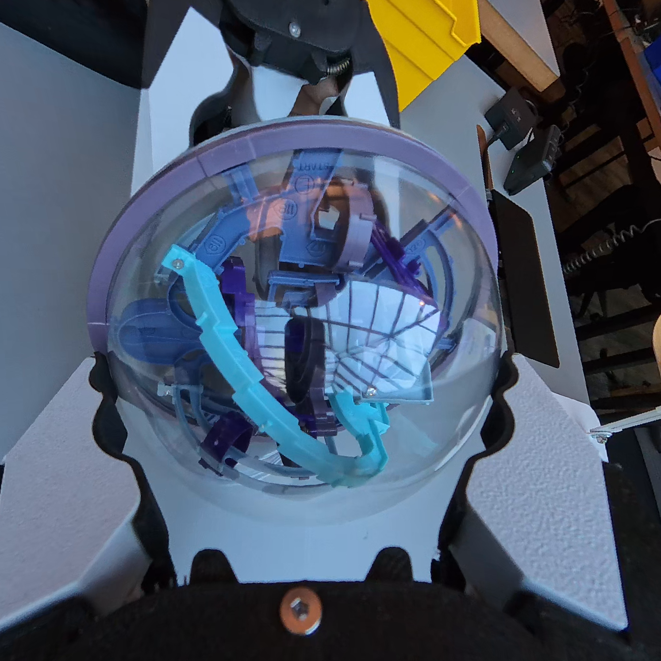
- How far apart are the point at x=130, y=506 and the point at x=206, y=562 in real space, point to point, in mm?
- 21 millimeters.
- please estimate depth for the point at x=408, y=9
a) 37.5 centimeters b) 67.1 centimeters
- a
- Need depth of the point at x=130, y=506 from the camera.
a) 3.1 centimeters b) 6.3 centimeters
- b
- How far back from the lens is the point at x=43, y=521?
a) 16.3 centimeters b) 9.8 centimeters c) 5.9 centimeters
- c
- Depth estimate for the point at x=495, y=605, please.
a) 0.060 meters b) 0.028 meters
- a
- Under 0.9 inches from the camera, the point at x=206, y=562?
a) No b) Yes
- a
